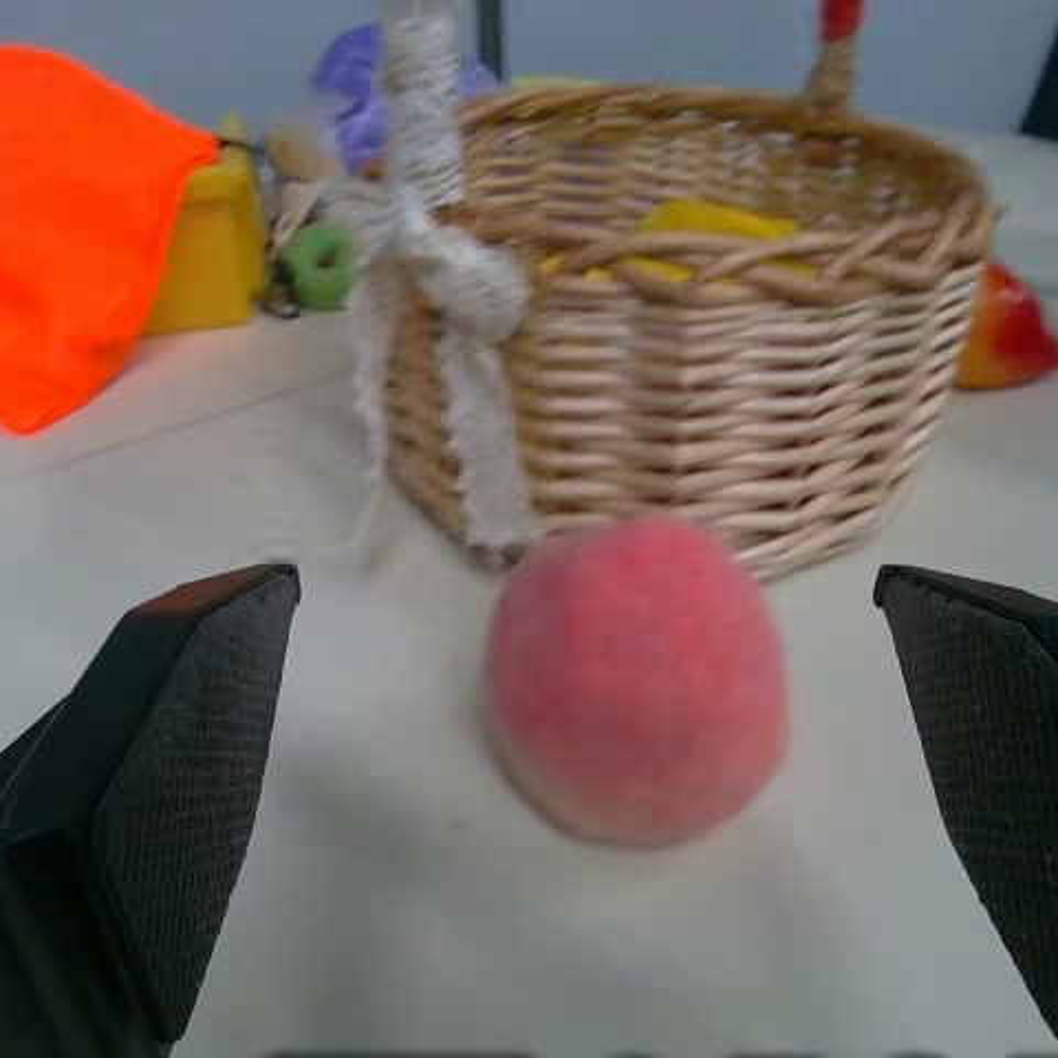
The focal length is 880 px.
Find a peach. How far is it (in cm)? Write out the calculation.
Location: (638, 677)
Edge pixels: (601, 529), (668, 846)
Apparent size = √((668 − 601)² + (846 − 529)²) = 324 px
True size ≈ 6.5 cm
Distance = focal length × true size ÷ apparent size = 880 × 6.5 ÷ 324 = 17.7 cm
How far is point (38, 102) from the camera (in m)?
0.393
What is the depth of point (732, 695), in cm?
16.2
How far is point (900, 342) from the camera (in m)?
0.225
